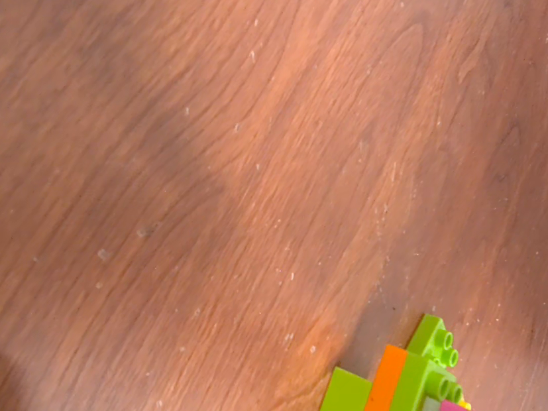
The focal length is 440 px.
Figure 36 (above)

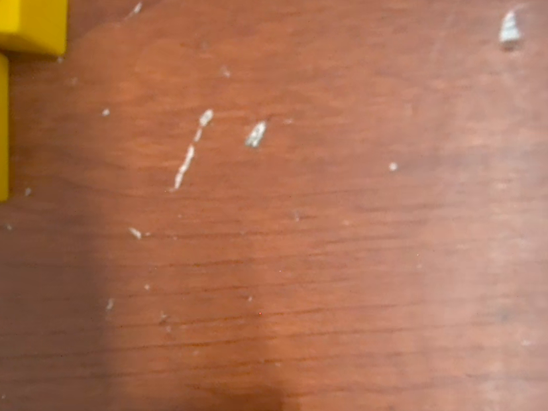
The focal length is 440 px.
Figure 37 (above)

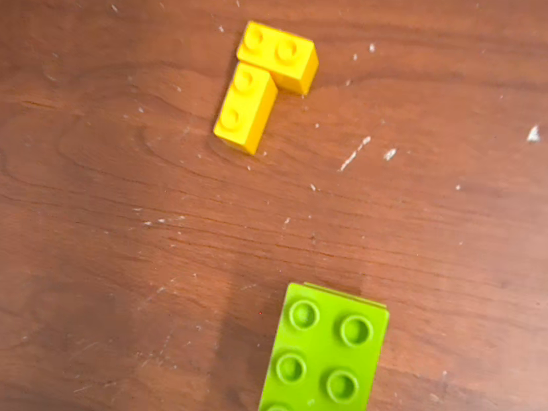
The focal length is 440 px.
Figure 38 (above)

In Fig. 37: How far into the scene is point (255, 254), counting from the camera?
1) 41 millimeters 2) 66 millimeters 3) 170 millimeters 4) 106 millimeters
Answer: 4
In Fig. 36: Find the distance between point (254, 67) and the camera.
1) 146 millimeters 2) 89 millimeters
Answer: 1
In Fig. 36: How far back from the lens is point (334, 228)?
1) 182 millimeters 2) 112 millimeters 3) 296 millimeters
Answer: 1
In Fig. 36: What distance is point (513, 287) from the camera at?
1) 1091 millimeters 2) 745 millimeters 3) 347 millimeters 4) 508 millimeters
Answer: 3
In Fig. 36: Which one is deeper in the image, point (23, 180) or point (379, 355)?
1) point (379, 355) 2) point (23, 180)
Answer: 1
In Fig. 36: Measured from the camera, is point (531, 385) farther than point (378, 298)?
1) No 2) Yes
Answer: 2
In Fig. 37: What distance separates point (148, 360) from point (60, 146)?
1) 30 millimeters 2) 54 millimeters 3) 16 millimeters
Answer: 2
